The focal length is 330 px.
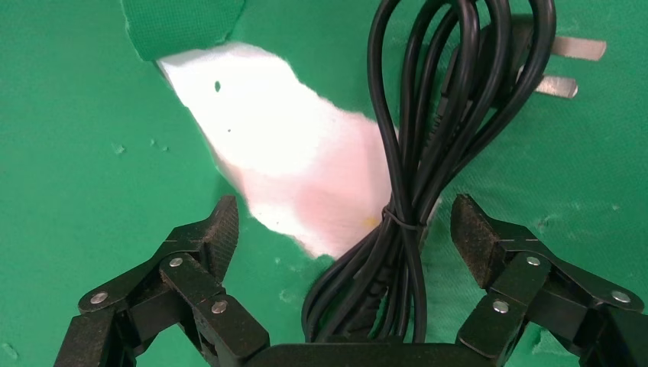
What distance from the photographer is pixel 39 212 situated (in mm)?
260

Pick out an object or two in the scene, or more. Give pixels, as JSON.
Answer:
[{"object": "cord", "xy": [394, 162]}]
